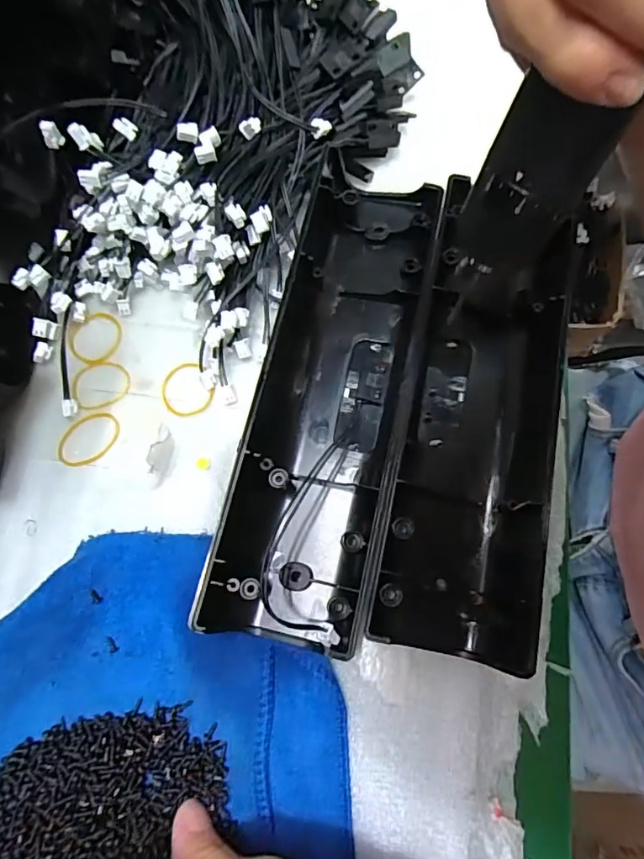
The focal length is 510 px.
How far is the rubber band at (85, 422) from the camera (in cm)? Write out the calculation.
Opposite edges: (63, 465), (113, 414)
Physical span ≈ 3.7 cm
Span in pixels = √((113 - 63)² + (465 - 414)²) = 71 px
Depth = focal length · physical span / span in pixels = 510 · 3.7 / 71 = 26.6 cm
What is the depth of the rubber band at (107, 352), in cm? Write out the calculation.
Opposite edges: (66, 338), (122, 338)
Physical span ≈ 3.1 cm
Span in pixels = 122 - 66 = 56 px
Depth = focal length · physical span / span in pixels = 510 · 3.1 / 56 = 28.2 cm
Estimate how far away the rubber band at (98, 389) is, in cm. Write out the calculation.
Opposite edges: (71, 386), (131, 386)
Physical span ≈ 3.2 cm
Span in pixels = 131 - 71 = 60 px
Depth = focal length · physical span / span in pixels = 510 · 3.2 / 60 = 27.2 cm
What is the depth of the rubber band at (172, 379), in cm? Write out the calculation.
Opposite edges: (188, 361), (188, 418)
Physical span ≈ 3.0 cm
Span in pixels = 418 - 361 = 57 px
Depth = focal length · physical span / span in pixels = 510 · 3.0 / 57 = 26.8 cm
